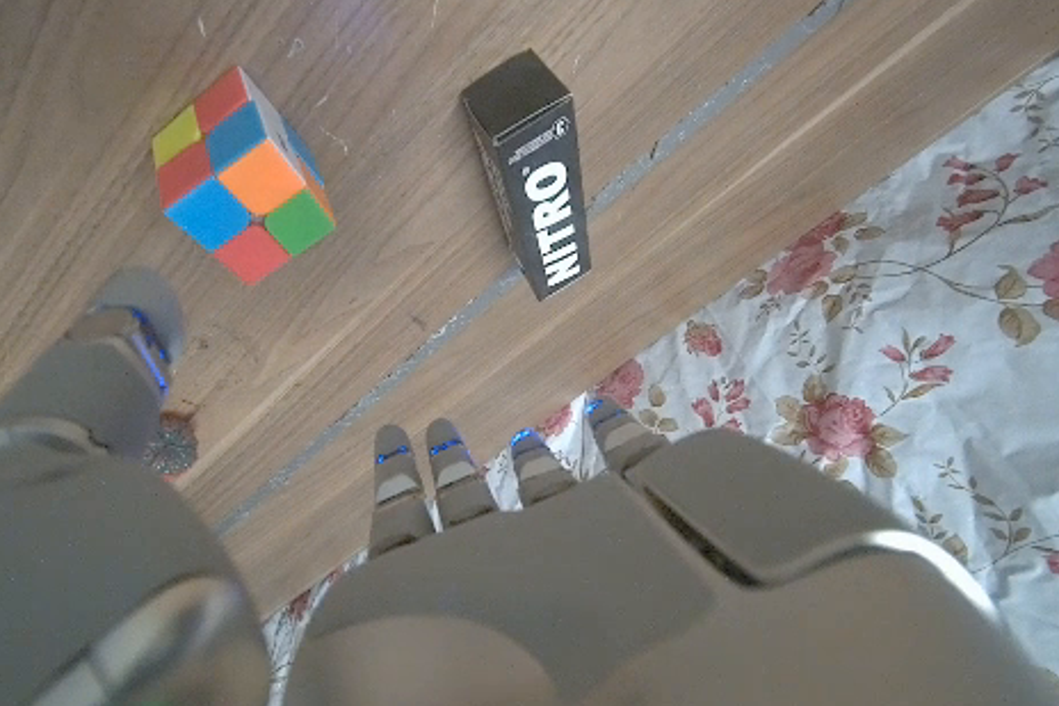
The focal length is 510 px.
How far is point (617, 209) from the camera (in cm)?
37.9
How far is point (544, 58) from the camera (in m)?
0.264
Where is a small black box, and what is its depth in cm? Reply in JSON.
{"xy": [530, 174], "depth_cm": 26.0}
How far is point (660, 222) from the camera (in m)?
0.411
